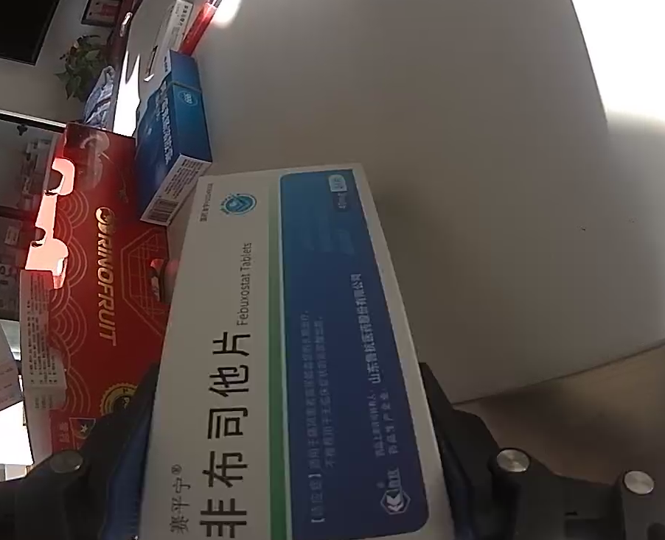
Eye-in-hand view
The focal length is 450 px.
How far does the blue-white box located at <290, 376> sit from the point at <514, 88>?
About 11 centimeters

How far does the red carton located at <114, 288> sit from the point at <57, 32>?
About 256 centimeters

How far does the point at <332, 93> sit from the point at <293, 370>?
About 15 centimeters

How far does the point at <105, 534> sit from the point at <94, 98>?
About 214 centimeters

Give me the depth of the red carton located at <114, 288>.
About 28 centimeters

Estimate how far from the lens the blue-white box located at <290, 376> is.
About 10 centimeters

Is the separation between the point at <57, 32> and the camera under 300 centimeters? Yes or no?
Yes

